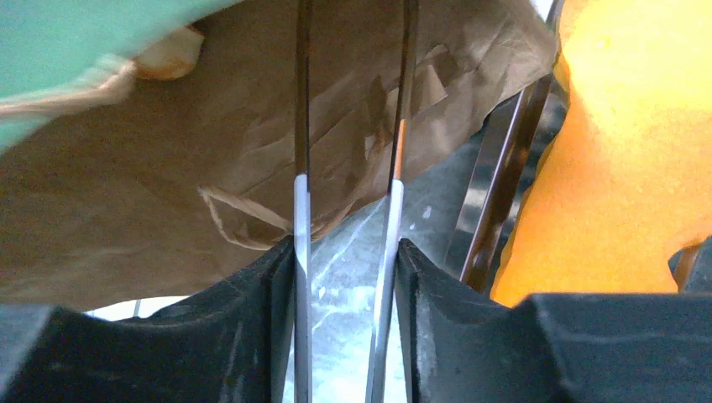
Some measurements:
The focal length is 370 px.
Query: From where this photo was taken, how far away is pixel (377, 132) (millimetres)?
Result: Pixel (377, 132) sits about 192 millimetres away.
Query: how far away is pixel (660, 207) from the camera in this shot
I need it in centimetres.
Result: Its depth is about 11.6 centimetres.
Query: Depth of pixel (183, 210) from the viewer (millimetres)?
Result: Close to 212 millimetres.
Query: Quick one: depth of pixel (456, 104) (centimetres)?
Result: Pixel (456, 104) sits about 17.5 centimetres away.
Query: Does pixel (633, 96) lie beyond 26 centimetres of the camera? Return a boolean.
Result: False
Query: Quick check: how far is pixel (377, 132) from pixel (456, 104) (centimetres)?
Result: I get 4.2 centimetres.
